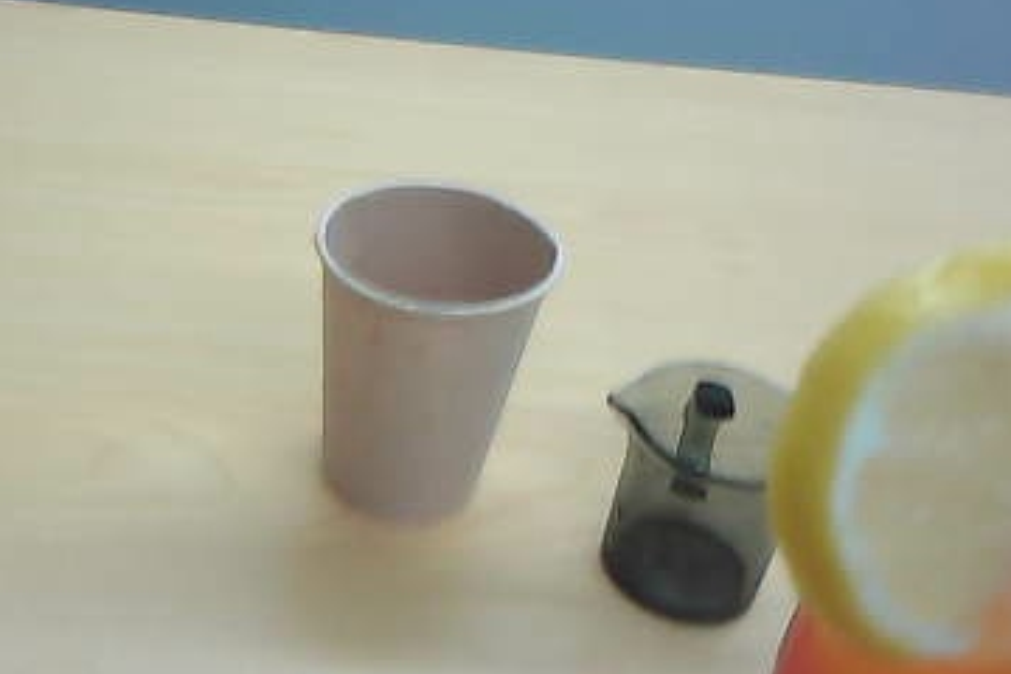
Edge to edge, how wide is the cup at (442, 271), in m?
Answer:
0.06 metres
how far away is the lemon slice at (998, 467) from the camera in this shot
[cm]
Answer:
14 centimetres
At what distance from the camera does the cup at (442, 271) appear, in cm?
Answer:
42 centimetres
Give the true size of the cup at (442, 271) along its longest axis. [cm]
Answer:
11 centimetres
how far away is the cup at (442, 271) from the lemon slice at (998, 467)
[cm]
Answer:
28 centimetres
